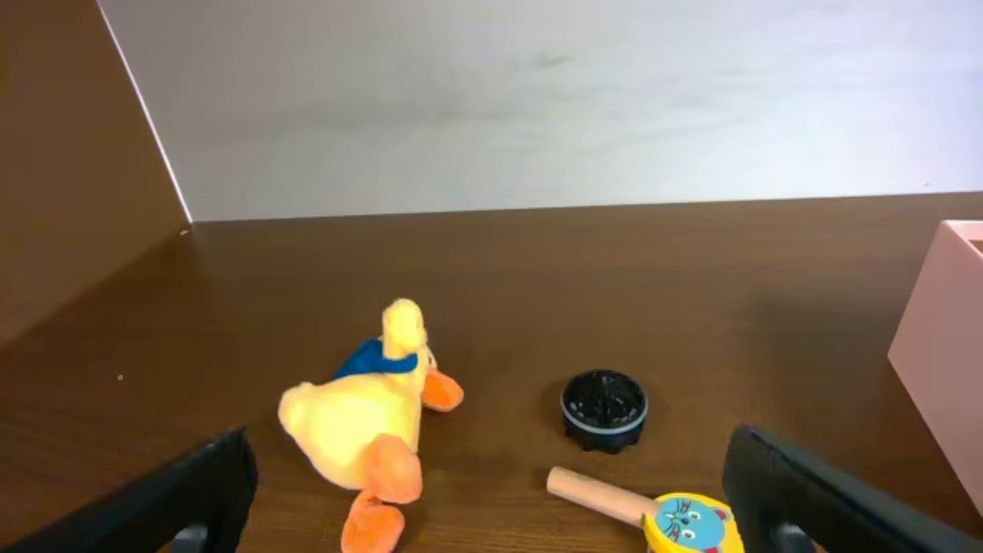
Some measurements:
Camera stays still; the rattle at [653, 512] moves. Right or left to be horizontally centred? left
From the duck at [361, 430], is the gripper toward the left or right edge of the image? right
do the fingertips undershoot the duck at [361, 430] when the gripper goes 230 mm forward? No.
